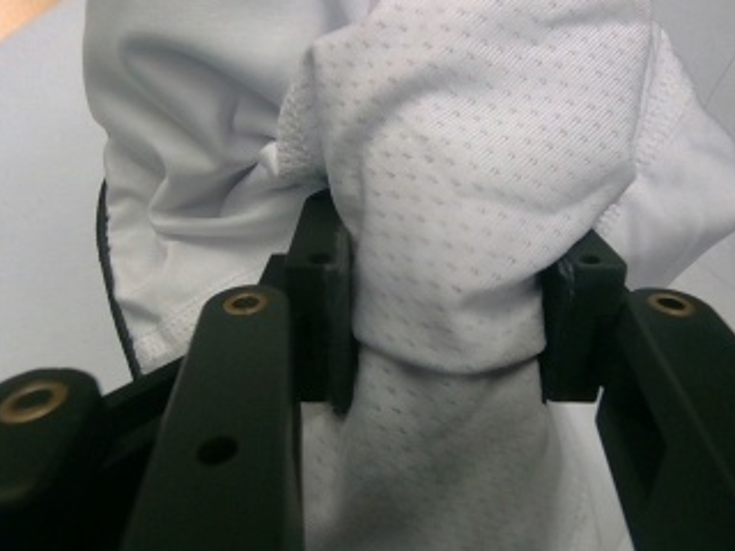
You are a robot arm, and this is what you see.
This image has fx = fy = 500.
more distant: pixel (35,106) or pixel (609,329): pixel (35,106)
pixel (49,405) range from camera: 0.061 m
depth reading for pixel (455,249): 0.078 m
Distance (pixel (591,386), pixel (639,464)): 0.016 m
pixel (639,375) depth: 0.069 m
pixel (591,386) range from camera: 0.085 m
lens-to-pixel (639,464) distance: 0.072 m
